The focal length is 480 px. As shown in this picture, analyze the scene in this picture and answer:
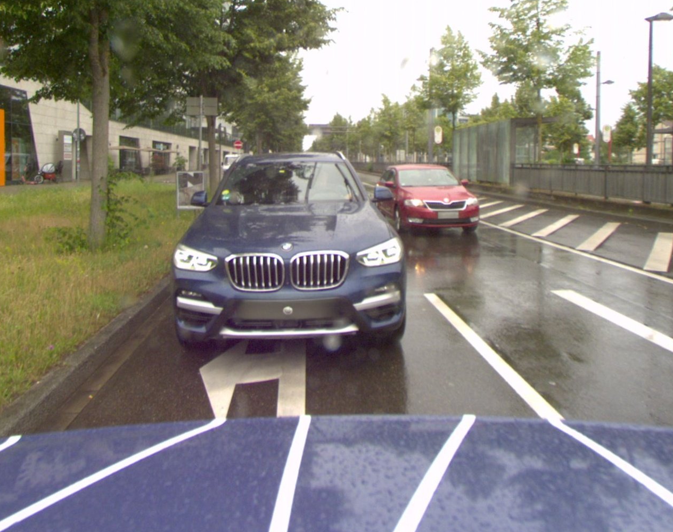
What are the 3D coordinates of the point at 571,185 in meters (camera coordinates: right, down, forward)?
(7.02, -2.48, 14.95)

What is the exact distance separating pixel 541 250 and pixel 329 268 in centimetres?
687

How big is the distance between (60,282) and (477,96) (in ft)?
80.9

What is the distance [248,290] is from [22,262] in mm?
5166

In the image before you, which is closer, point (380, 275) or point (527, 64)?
point (380, 275)

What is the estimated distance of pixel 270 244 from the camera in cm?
391

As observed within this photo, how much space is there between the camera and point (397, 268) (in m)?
3.67

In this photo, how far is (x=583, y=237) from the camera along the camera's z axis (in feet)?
34.2

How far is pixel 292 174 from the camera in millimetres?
5138

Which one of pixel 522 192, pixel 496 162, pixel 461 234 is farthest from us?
pixel 496 162

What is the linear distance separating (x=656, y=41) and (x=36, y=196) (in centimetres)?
1849

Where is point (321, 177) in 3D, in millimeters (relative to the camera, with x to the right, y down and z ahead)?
(-181, -945, 5086)

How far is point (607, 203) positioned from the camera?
13313 millimetres

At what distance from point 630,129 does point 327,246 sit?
52.6 m

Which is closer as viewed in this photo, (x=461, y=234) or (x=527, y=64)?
(x=461, y=234)

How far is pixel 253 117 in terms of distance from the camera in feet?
118

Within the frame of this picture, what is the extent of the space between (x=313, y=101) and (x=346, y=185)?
3197cm

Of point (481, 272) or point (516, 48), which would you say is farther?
point (516, 48)

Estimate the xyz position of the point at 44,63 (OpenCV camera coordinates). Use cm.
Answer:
(-425, -290, 635)

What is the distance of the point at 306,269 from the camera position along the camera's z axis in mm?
3420

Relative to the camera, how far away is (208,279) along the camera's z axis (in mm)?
3361

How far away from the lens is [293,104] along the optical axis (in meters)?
35.0

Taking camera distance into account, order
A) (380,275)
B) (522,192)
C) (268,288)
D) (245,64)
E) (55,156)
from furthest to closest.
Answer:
(55,156) → (522,192) → (245,64) → (380,275) → (268,288)
